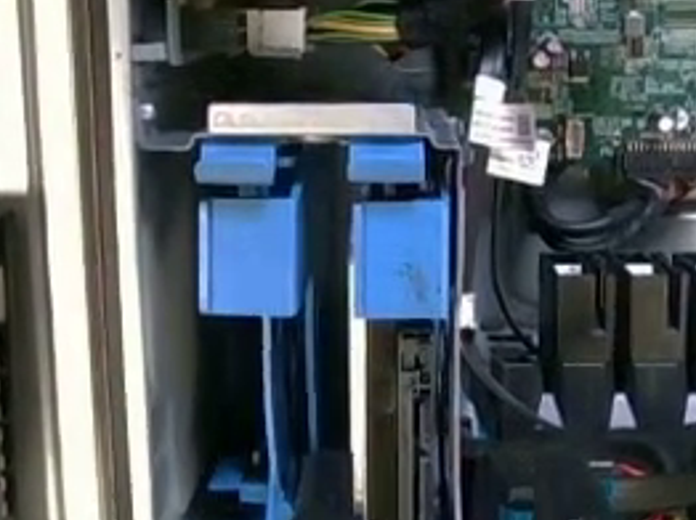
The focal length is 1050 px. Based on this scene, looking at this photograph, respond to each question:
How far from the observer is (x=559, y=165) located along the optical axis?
0.363m

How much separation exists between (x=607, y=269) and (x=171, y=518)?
0.454 feet

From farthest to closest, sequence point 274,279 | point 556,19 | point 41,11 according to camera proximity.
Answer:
1. point 41,11
2. point 556,19
3. point 274,279

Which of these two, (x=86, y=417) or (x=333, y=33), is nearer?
(x=333, y=33)

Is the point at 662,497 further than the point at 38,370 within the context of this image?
No

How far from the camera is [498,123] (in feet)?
0.979

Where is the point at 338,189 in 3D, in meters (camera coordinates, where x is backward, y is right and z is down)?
(-0.261, -0.002, -0.018)

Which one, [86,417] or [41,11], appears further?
[86,417]

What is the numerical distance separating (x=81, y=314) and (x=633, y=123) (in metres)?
0.214

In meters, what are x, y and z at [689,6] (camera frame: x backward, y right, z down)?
(-0.348, 0.116, -0.086)

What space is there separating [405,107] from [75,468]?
0.246 meters

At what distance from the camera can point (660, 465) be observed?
0.218 m

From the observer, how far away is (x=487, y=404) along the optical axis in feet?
0.984

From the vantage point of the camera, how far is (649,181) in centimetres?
35.7

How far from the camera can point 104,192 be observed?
0.384 m

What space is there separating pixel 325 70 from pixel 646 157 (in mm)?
127

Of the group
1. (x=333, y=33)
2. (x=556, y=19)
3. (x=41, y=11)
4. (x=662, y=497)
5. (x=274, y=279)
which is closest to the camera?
(x=662, y=497)

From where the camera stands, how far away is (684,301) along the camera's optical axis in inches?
11.59

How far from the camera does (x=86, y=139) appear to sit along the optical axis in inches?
15.08

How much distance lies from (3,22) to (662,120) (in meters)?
0.237

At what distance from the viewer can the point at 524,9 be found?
29.9cm

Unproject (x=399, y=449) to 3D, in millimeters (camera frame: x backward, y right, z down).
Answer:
(-245, 12, 44)

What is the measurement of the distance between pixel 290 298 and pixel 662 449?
85 millimetres
